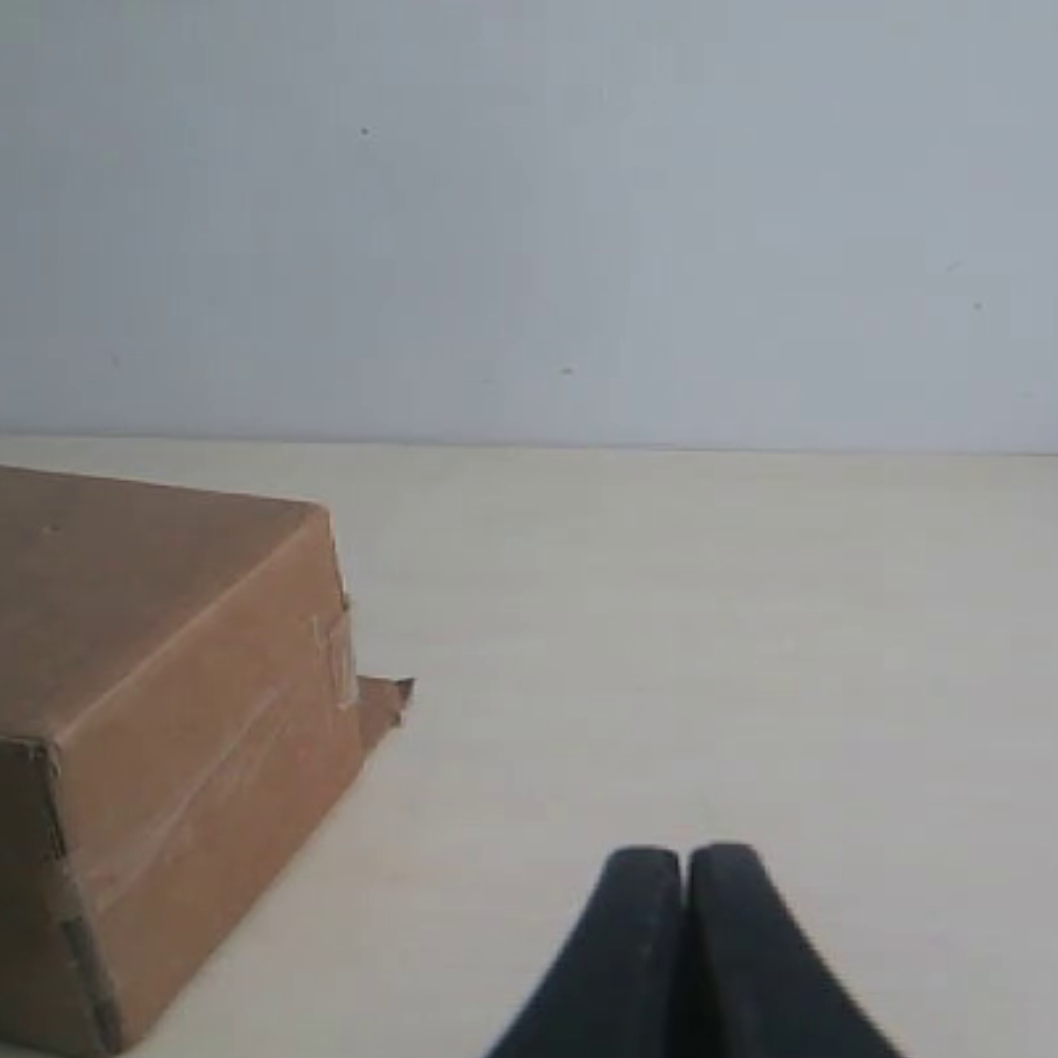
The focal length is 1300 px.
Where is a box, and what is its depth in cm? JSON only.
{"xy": [80, 726], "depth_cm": 30.9}
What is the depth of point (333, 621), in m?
0.413
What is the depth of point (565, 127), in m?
0.625
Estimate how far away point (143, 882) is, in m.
0.339
